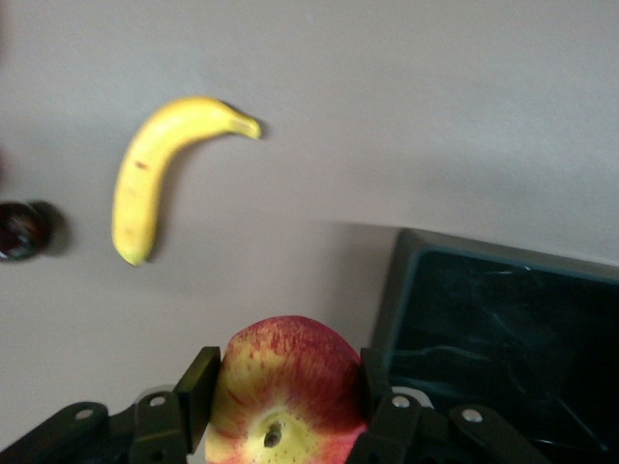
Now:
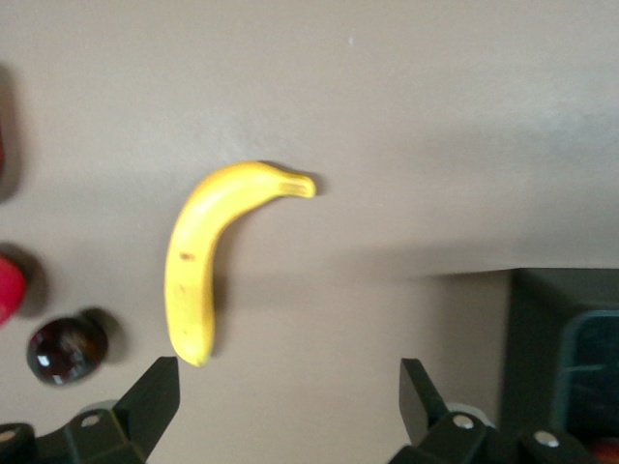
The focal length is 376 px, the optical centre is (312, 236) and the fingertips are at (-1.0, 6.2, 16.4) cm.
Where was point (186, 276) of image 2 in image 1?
[137, 183]
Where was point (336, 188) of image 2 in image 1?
[277, 135]
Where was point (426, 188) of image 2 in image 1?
[348, 151]
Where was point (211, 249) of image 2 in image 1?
[164, 164]
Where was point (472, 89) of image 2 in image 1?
[395, 79]
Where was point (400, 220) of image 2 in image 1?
[324, 172]
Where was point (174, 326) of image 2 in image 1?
[119, 225]
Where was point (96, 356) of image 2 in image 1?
[39, 243]
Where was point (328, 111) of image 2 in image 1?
[281, 71]
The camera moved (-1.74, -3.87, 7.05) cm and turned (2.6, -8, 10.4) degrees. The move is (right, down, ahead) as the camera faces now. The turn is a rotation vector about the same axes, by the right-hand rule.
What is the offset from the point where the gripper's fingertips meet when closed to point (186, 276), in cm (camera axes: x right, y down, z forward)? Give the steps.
In image 1: (137, 183)
Lens distortion: small
Without the rotation = (137, 183) rotated by (-2.6, 8, -10.4) degrees = (193, 229)
Parallax in y = 229 - 276 = -47 px
Pixels from centre = 229 - 236 = -7 px
Depth = (focal length × move down - pixels from centre × move ahead) / parallax = (376 × (-3.87) - (-7) × 7.05) / (-47) = (-1455.12 - (-49.35)) / (-47) = -1405.77 / (-47) = 29.9 cm
Right of the camera = (x - centre x) × depth / focal length = (186 - 312) × 29.9 / 376 = -10.0 cm
Down from the camera = (y - centre y) × depth / focal length = (276 - 236) × 29.9 / 376 = 3.2 cm
Offset = (right, down, depth) - fingertips = (-10.0, 3.2, 29.9) - (-1.0, 6.2, 16.4) = (-9.0, -3.0, 13.5) cm
Between the fingers? no
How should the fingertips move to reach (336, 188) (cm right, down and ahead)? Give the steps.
In image 1: (277, 135)
Lens distortion: small
Without the rotation = (277, 135) rotated by (-2.6, 8, -10.4) degrees = (314, 157)
Parallax in y = 157 - 188 = -31 px
Pixels from centre = 157 - 236 = -79 px
Depth = (focal length × move down - pixels from centre × move ahead) / parallax = (376 × (-3.87) - (-79) × 7.05) / (-31) = (-1455.12 - (-556.95)) / (-31) = -898.17 / (-31) = 29.0 cm
Right of the camera = (x - centre x) × depth / focal length = (336 - 312) × 29.0 / 376 = 1.9 cm
Down from the camera = (y - centre y) × depth / focal length = (188 - 236) × 29.0 / 376 = -3.7 cm
Offset = (right, down, depth) - fingertips = (1.9, -3.7, 29.0) - (-1.0, 6.2, 16.4) = (2.9, -9.9, 12.6) cm
Between the fingers? no
